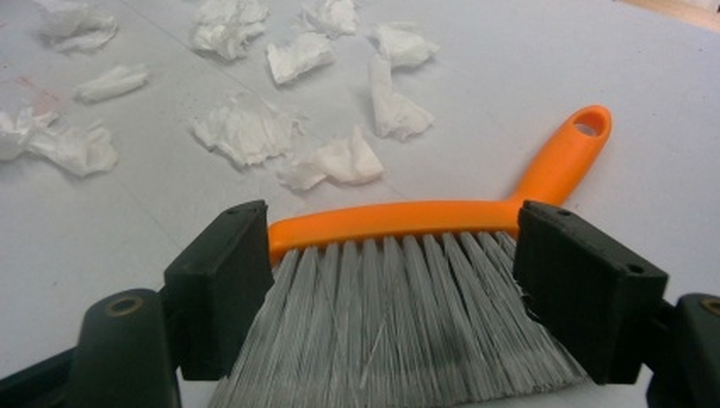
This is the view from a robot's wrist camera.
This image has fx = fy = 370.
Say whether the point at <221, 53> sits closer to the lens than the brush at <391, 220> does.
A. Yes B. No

B

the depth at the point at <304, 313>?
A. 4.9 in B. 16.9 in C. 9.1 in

A

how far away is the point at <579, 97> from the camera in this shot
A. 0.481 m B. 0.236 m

B

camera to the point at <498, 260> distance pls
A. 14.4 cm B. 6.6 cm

A

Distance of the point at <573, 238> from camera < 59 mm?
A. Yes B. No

B

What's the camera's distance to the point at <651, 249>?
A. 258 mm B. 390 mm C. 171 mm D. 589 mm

C

